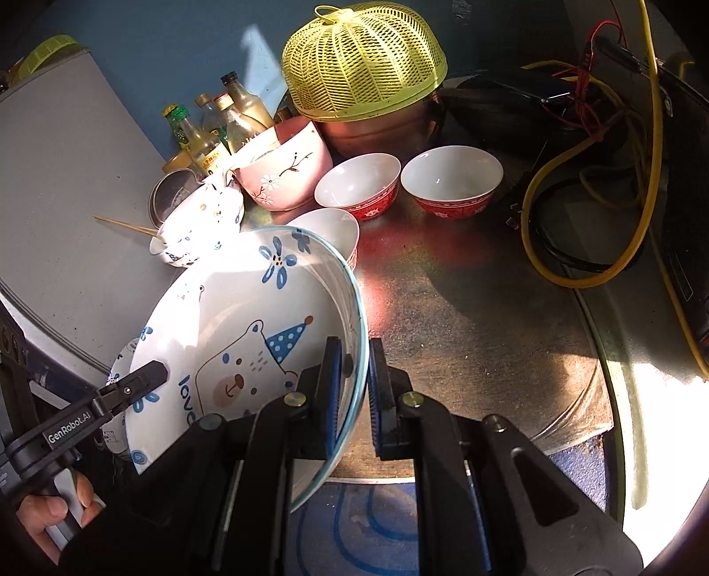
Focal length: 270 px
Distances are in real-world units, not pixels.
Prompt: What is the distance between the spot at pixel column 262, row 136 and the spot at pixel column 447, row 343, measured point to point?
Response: 0.44 meters

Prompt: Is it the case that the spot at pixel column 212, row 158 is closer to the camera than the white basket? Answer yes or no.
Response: not found

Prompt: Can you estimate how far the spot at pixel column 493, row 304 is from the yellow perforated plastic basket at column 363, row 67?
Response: 0.29 meters

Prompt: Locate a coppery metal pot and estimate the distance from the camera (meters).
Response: column 377, row 128, 0.32 meters

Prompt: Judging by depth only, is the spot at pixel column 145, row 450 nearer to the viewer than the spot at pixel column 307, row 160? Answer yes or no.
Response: yes

